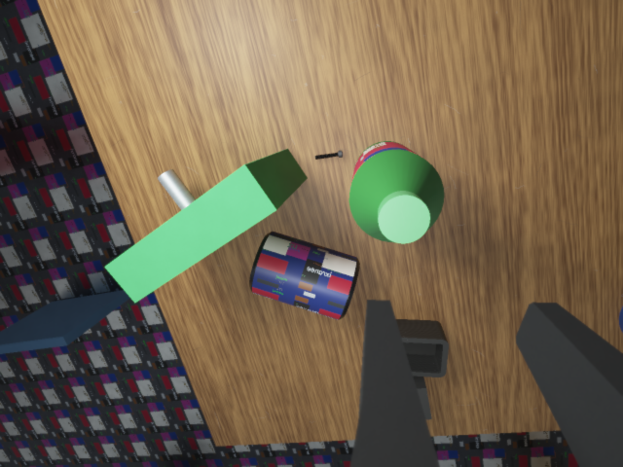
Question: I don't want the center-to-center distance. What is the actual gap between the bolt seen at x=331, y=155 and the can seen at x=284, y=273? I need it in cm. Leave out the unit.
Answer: 9.2

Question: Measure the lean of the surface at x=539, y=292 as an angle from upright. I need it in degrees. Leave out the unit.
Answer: 90

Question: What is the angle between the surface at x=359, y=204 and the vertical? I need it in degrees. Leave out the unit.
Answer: 30

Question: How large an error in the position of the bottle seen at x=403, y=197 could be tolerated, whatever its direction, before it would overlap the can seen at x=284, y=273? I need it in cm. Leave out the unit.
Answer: 5.9

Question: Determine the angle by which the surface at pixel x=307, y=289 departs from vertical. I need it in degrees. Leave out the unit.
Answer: 85

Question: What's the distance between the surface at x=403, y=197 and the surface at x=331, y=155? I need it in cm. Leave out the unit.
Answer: 19.1

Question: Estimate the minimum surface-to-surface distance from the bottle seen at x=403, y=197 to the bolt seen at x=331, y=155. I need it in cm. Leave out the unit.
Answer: 1.6

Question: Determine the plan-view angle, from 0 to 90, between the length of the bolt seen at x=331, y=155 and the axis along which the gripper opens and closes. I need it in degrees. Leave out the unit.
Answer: 8

